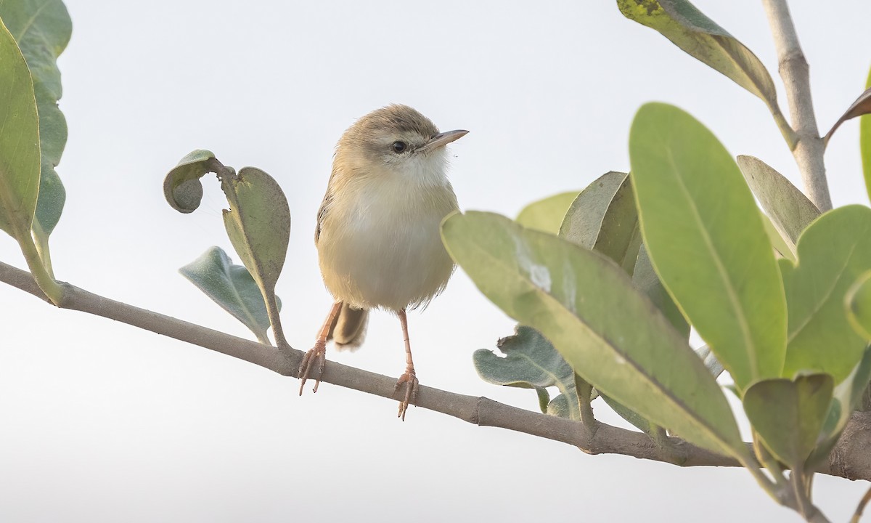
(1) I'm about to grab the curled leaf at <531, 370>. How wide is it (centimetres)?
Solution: 1.6 centimetres.
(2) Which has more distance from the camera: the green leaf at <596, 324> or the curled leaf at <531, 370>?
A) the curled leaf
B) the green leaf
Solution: A)
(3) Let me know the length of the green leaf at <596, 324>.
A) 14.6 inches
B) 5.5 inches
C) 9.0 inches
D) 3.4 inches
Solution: D)
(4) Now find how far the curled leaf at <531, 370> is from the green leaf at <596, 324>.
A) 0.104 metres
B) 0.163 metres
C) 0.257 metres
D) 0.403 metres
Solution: A)
